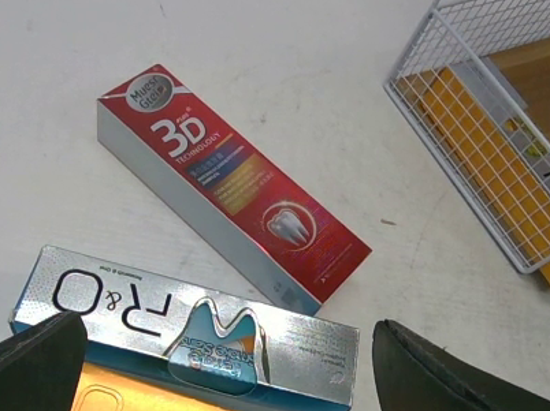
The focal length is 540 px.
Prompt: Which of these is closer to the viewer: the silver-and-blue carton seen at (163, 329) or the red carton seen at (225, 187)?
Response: the silver-and-blue carton

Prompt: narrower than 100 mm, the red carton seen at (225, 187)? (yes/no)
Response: yes

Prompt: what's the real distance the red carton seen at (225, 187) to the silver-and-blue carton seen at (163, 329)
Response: 100 mm

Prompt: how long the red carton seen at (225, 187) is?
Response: 191 mm

